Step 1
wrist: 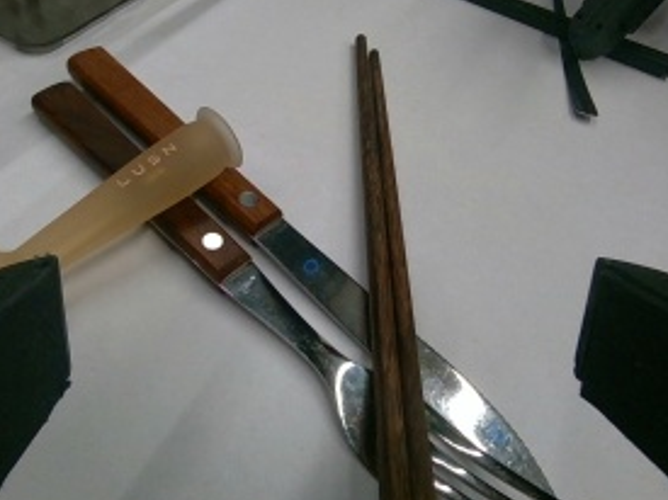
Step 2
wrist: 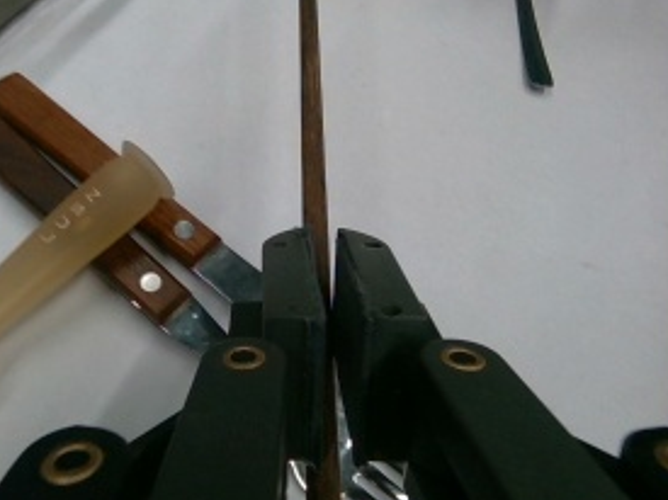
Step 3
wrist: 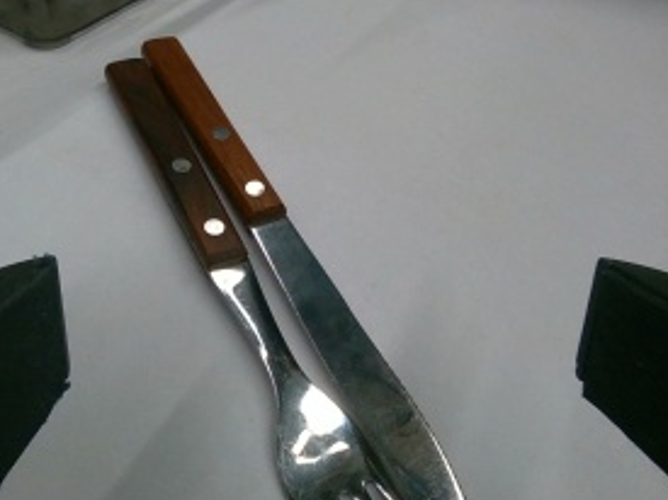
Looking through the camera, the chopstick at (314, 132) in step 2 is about 111mm away.
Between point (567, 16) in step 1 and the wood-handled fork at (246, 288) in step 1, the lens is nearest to the wood-handled fork at (246, 288) in step 1.
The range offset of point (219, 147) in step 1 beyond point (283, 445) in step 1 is 22mm.
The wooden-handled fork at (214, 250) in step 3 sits 143mm from the camera.
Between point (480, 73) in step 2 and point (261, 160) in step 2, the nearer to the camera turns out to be point (261, 160) in step 2.
